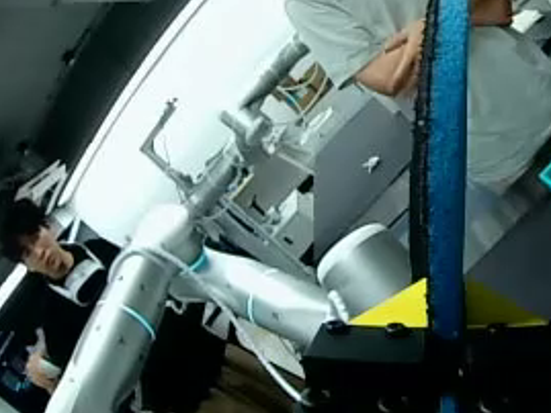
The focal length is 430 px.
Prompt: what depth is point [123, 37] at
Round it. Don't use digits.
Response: Four hundred sixty-five centimetres

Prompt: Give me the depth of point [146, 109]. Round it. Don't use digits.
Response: Four hundred ninety-three centimetres

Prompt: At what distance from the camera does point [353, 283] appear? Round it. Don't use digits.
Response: Forty-three centimetres

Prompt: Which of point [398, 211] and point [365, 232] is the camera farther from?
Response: Point [398, 211]

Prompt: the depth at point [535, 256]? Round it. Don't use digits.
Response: Sixty-eight centimetres

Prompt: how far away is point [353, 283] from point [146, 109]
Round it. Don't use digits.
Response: Four hundred ninety-three centimetres

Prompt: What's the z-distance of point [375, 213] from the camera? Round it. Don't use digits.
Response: One hundred forty-two centimetres

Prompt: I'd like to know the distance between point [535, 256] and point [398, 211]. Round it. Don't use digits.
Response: Sixty-one centimetres

